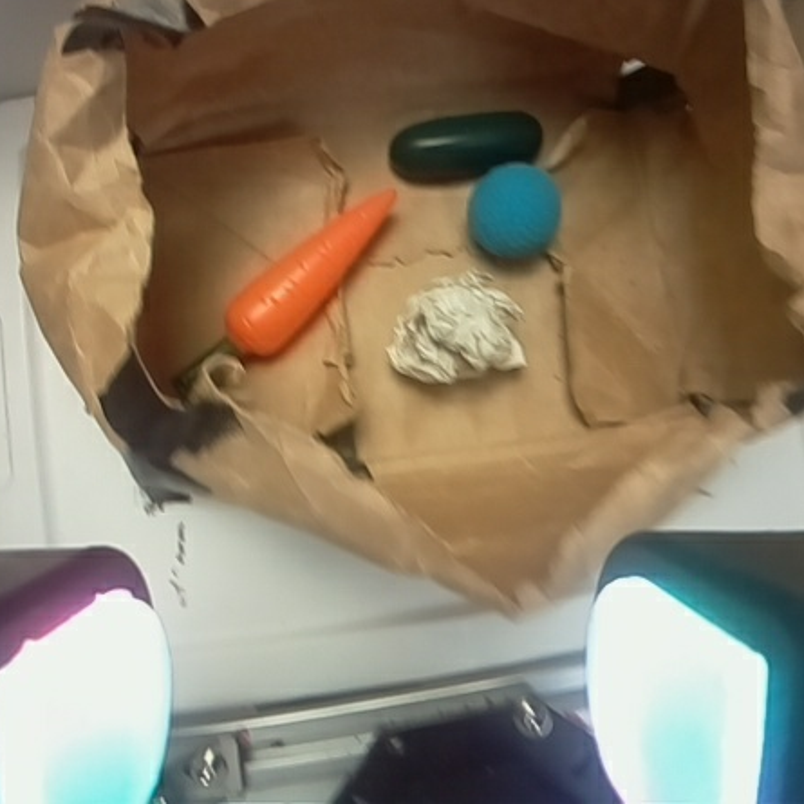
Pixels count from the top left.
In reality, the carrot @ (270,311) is 24mm wide.
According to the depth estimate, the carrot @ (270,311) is 245mm from the camera.
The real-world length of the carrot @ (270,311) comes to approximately 95mm.
